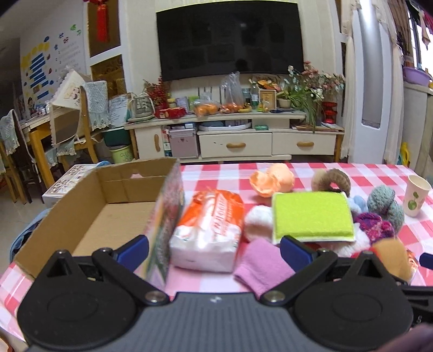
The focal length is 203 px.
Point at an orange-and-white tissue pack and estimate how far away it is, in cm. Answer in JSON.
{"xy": [208, 228], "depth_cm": 26.1}
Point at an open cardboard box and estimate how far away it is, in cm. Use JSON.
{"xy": [108, 209], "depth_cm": 43.0}
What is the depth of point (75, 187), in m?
0.330
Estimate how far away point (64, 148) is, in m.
1.357
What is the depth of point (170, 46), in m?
1.317
